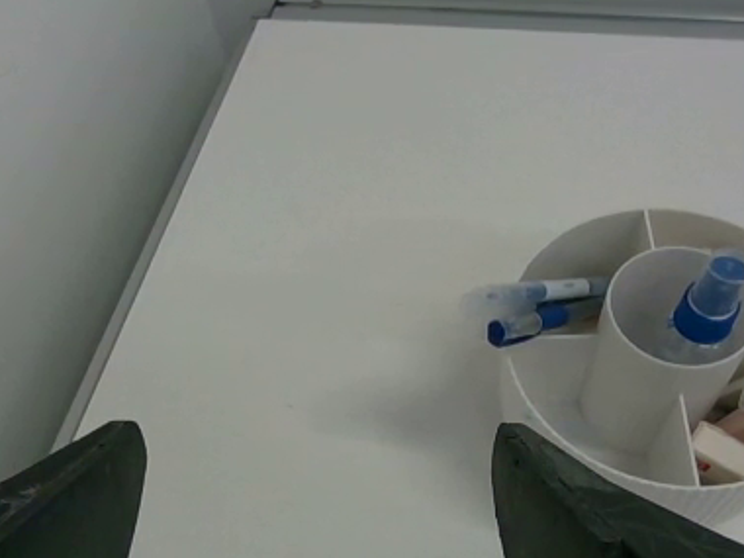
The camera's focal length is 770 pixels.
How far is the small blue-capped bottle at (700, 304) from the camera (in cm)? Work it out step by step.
Real size ≈ 2.2 cm
Edges: (681, 297), (735, 319)
Size in the image = √((735 - 681)² + (319 - 297)²) = 58 px
Depth = focal length × real size / size in the image = 770 × 2.2 / 58 = 29.2 cm
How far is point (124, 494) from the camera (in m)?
0.139
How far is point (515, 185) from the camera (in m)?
0.519
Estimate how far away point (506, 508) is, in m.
0.138
